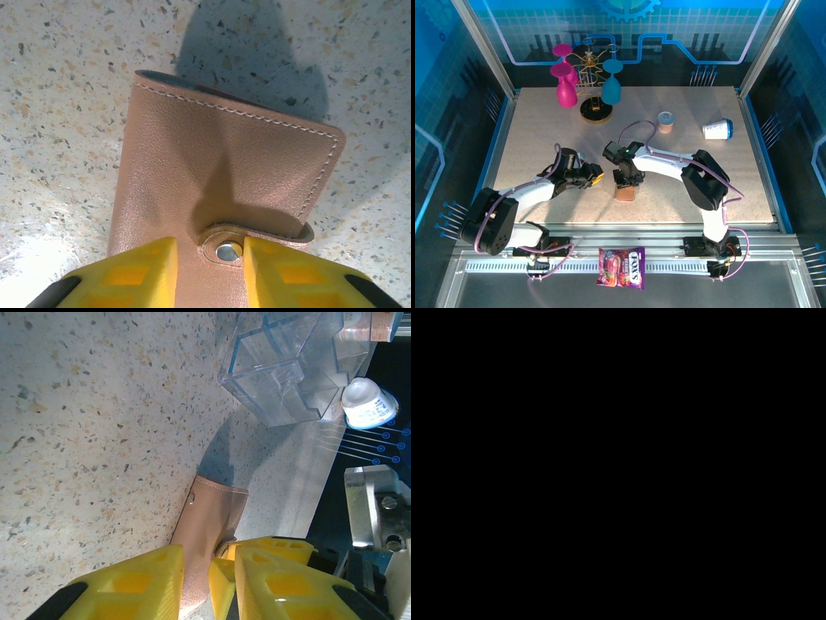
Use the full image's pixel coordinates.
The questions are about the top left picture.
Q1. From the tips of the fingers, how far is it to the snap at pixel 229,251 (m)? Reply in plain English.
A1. The Euclidean distance from the gripper fingertips to the snap at pixel 229,251 is 0.007 m.

